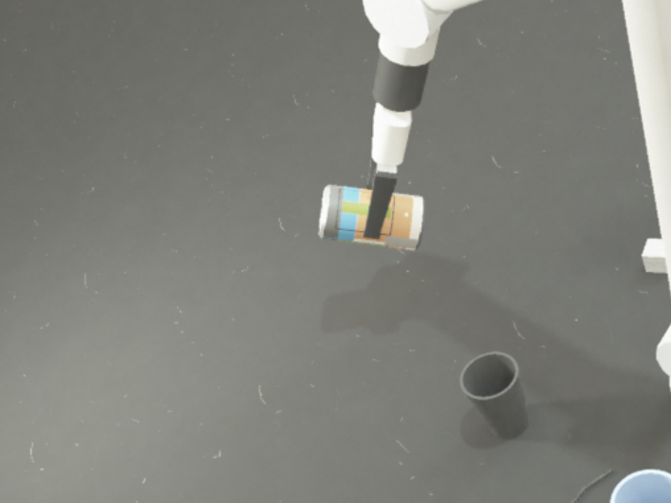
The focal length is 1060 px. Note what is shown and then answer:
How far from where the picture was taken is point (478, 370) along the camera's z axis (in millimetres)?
1179

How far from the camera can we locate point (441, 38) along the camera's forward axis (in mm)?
1871

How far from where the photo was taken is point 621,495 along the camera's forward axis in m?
0.974

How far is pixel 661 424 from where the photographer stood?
111.8 cm

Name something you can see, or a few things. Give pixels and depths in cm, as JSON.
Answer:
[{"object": "can", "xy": [353, 217], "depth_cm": 126.0}, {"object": "block", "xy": [654, 256], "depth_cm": 125.7}]

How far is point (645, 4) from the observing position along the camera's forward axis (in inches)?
30.29

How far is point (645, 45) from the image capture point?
797 mm

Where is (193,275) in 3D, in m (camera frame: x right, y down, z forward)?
(-0.217, 0.036, 1.640)

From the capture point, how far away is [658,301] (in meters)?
1.242

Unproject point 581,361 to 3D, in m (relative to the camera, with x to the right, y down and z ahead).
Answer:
(0.286, 0.127, 1.222)

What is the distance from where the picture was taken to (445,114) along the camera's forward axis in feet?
5.564
